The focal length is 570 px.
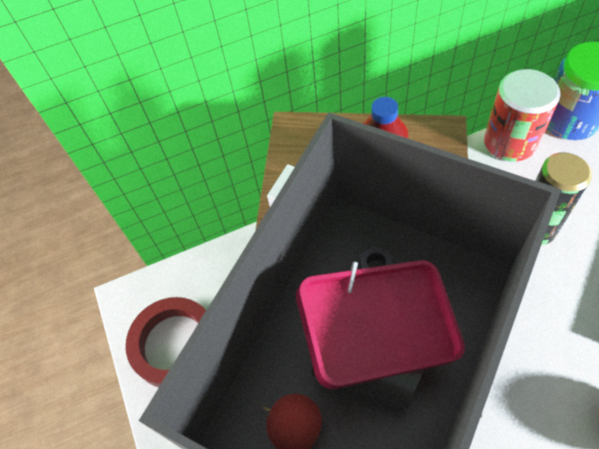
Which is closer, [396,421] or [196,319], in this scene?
[396,421]

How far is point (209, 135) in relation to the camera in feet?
3.653

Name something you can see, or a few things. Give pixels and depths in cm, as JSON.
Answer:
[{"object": "tray", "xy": [377, 323], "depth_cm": 60.6}, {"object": "can", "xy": [520, 114], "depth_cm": 72.2}, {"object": "jar", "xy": [587, 89], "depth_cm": 73.4}]

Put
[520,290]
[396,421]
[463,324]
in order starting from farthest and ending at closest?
[463,324] > [396,421] > [520,290]

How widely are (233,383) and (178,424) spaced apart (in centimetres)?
11.7

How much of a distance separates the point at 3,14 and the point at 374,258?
1.935ft

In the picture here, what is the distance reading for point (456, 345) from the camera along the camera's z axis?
0.612 m

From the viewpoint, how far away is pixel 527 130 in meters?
0.743

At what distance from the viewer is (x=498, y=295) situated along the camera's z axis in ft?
2.306

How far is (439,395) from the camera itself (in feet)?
2.127

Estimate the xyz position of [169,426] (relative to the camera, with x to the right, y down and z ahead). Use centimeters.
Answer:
(-12.4, 19.3, 54.6)

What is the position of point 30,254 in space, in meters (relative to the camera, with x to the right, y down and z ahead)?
(-0.857, 0.096, 1.826)

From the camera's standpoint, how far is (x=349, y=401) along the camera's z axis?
65.3 cm

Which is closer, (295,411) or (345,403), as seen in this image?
(295,411)

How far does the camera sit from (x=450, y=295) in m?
0.708

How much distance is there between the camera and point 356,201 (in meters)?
0.772

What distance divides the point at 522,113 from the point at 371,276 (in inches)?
11.56

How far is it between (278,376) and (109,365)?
1096 millimetres
